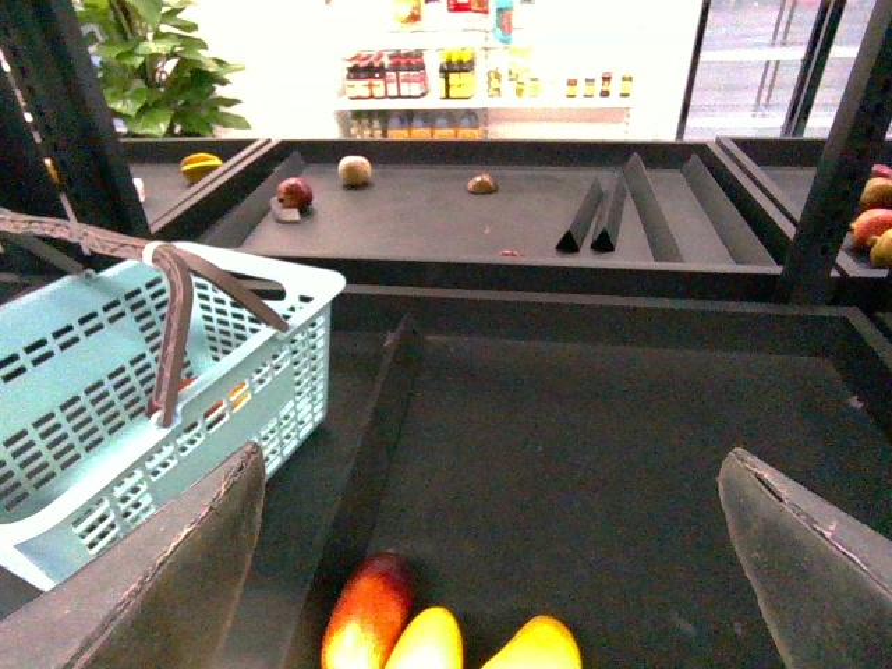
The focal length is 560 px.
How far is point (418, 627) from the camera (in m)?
0.432
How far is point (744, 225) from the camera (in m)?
1.043
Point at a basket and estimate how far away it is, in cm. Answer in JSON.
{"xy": [94, 452], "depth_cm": 62.4}
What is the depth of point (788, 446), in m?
0.642
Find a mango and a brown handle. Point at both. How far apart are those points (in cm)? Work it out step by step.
Mango: at (428, 644), depth ≈ 41.7 cm
Brown handle: at (174, 324), depth ≈ 38.6 cm
Difference in the image plane ≈ 29.9 cm
Depth difference = 41.7 − 38.6 = 3.1 cm
Straight-line distance = √(difference in the image plane² + depth difference²) = √(29.9² + 3.1²) = 30.1 cm
